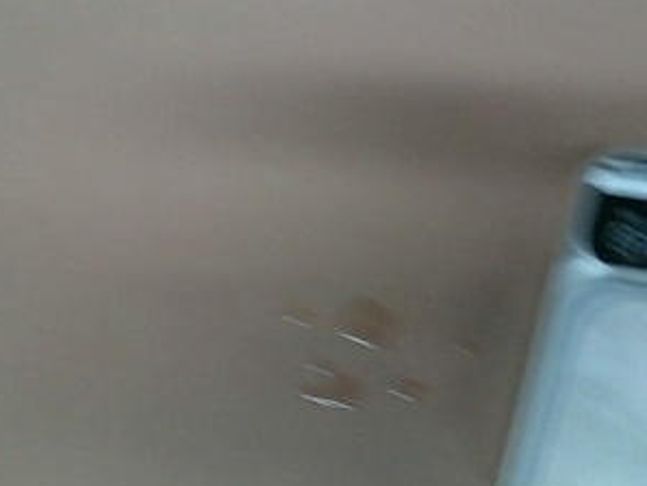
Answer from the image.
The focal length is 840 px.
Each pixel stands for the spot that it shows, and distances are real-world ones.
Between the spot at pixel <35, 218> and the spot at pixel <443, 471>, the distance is 232 mm.
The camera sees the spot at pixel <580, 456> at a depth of 374 mm.
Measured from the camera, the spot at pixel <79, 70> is 358 mm away.
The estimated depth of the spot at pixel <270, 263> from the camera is 386 mm.
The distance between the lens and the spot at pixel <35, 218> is 386 mm.
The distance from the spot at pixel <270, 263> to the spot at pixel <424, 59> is 115 mm.
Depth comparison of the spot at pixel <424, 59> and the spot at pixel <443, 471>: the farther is the spot at pixel <443, 471>.
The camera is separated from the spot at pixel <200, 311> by 398 mm.
